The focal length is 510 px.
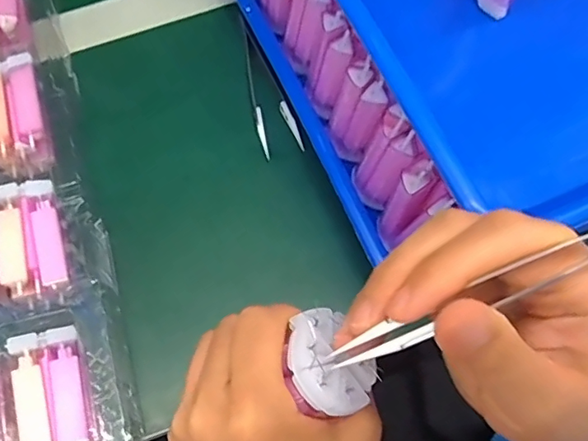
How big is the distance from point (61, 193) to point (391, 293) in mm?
230

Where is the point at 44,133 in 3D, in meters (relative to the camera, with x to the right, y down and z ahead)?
(-0.169, -0.058, 0.334)

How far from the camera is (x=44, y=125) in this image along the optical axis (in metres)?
0.33

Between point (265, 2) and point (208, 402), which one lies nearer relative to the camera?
point (208, 402)

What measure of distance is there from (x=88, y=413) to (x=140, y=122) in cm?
21.7

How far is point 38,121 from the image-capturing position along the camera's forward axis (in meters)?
0.33

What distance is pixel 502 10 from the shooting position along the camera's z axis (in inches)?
13.37

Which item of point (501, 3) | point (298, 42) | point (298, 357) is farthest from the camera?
point (298, 42)

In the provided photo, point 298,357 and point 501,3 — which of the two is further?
point 501,3

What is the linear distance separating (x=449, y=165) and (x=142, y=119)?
22.5 cm

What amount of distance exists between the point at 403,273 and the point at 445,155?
0.11 metres

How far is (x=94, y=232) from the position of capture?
318 millimetres

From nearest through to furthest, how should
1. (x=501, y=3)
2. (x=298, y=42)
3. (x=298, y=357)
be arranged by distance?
(x=298, y=357), (x=501, y=3), (x=298, y=42)

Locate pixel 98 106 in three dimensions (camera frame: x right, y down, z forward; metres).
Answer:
(-0.150, -0.085, 0.385)

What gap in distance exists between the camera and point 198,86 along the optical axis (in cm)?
40.5

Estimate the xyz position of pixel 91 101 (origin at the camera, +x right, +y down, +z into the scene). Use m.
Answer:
(-0.156, -0.089, 0.387)

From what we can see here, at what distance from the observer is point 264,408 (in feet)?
0.58

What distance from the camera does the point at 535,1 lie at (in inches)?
14.58

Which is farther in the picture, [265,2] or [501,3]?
[265,2]

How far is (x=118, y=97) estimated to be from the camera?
0.40 metres

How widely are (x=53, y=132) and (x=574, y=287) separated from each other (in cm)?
31.5

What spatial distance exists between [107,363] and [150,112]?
0.649ft

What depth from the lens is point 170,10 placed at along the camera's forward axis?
0.44m
